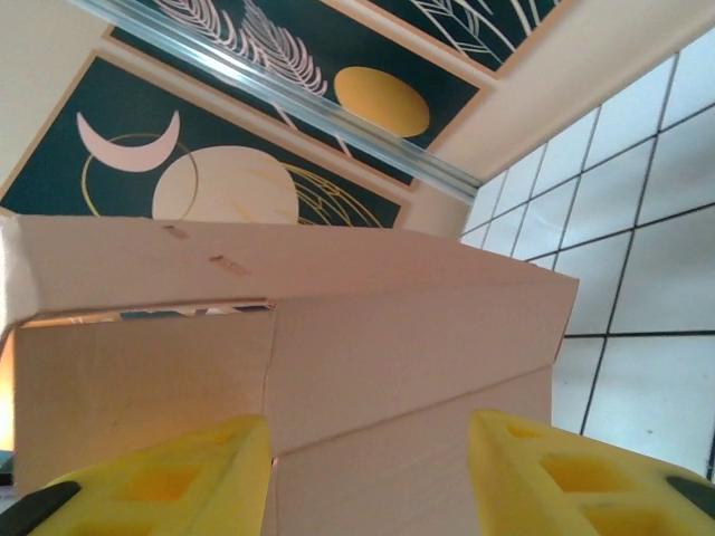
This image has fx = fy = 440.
Prompt: which direction should the robot hand go, and how much, to face the paper box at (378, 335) straight on
Response: Just 0.3 cm to the right and 0.4 cm up.

Prompt: How far off is the paper box from whoever took this picture?
Response: 11.9 cm or so.

